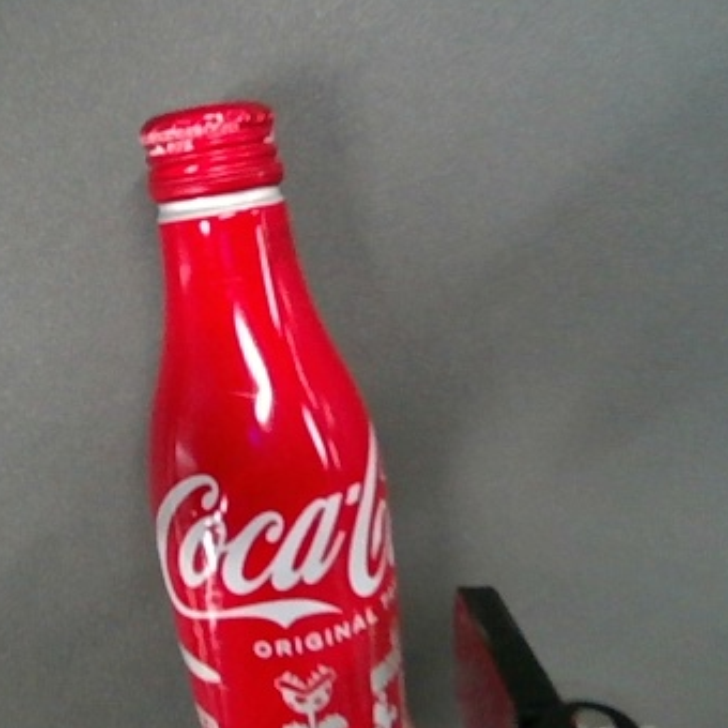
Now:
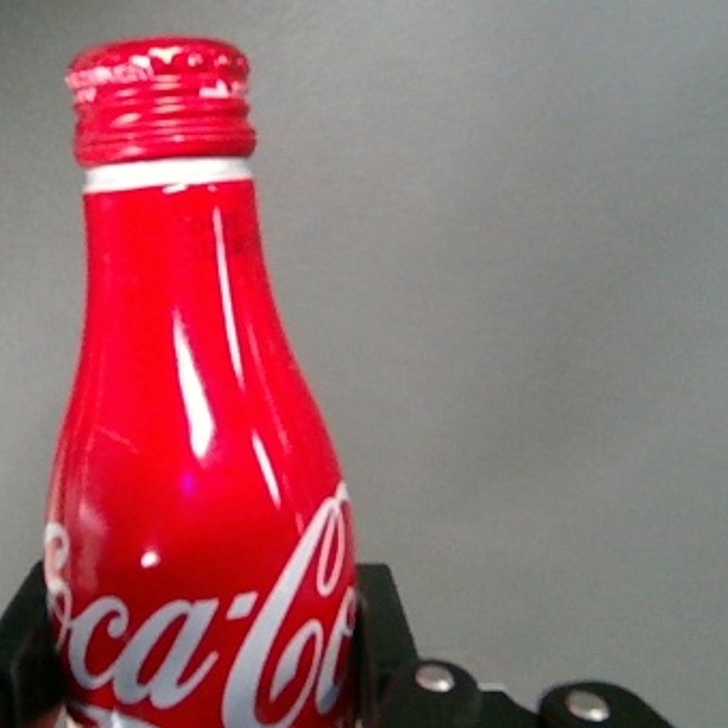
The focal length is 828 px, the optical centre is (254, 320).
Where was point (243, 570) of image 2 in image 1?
moved
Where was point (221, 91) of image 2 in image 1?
moved
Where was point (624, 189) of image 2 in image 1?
out of view
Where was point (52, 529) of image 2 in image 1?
moved
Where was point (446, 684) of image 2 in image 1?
on the gripper
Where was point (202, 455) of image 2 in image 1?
moved
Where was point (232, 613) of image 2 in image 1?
moved
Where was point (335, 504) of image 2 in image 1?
moved
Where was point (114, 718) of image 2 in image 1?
moved
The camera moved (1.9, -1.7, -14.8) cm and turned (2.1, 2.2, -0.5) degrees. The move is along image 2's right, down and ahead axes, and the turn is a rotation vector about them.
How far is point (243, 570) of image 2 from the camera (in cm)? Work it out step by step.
Same point in image 1: it moved, so can't triangulate
Depth ~ 11.4 cm
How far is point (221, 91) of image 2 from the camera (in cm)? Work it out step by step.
Same point in image 1: it moved, so can't triangulate
Depth ~ 12.0 cm
